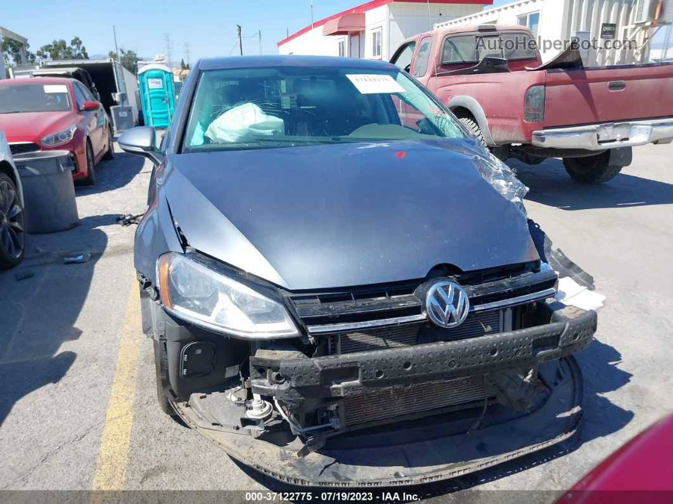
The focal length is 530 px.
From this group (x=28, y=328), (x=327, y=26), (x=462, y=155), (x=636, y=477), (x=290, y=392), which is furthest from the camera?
(x=327, y=26)

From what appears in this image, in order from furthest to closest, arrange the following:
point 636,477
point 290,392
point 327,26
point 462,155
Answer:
point 327,26 > point 462,155 > point 290,392 > point 636,477

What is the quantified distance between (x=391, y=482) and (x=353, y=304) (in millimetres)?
719

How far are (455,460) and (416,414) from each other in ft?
0.79

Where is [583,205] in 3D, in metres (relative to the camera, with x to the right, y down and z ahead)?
(3.12, -0.58, 6.72)

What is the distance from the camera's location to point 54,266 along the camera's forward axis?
16.9 feet

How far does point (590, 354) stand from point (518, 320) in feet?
4.64

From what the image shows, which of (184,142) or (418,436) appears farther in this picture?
(184,142)

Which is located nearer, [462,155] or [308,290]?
[308,290]

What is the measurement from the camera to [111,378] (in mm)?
3258

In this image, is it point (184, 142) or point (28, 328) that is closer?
point (184, 142)

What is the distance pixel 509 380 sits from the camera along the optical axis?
224 cm

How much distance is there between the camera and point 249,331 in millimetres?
1979

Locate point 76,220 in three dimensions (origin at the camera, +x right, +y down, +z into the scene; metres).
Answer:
(-3.14, -0.38, 6.42)

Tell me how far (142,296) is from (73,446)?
33.3 inches

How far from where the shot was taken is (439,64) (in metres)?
7.76

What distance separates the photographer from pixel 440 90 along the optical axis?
7.56 meters

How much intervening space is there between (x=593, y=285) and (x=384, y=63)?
2.41 metres

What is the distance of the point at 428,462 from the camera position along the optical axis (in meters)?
2.21

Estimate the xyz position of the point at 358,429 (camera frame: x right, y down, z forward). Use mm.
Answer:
(91, 742, 2225)

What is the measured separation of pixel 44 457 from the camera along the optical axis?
2594 millimetres

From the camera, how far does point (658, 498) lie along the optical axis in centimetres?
126

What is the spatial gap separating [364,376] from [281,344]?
1.11 feet
